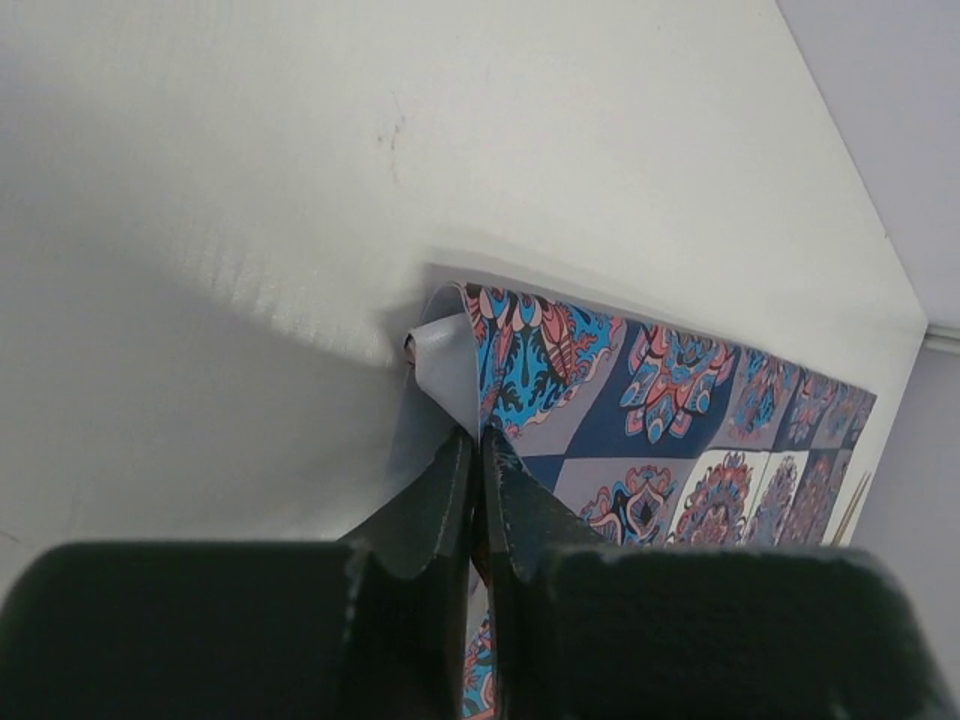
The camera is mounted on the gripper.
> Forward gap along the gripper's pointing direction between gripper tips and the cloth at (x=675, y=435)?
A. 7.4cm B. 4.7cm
B
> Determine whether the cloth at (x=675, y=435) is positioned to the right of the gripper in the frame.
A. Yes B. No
A
